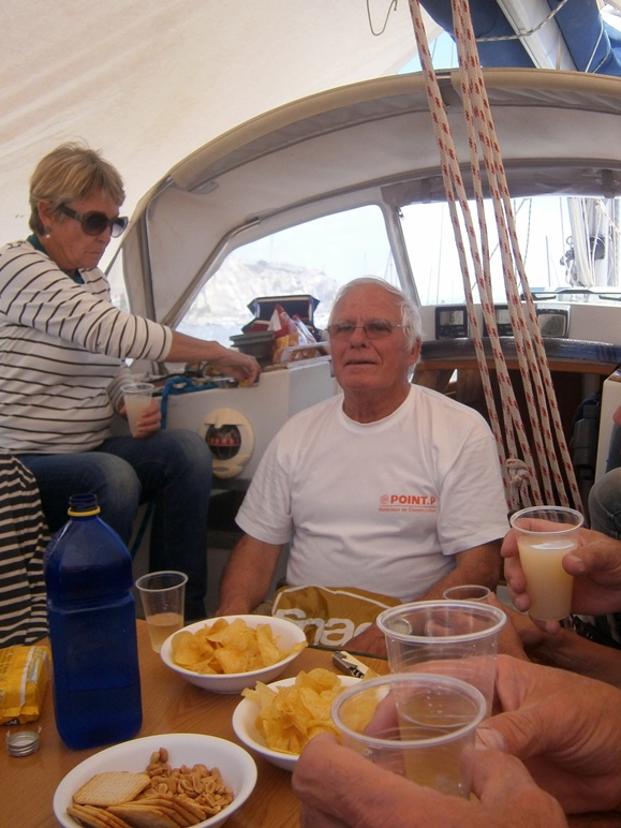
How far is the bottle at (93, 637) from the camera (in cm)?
88.8
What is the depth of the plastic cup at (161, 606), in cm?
110.9
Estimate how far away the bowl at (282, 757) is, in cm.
86.0
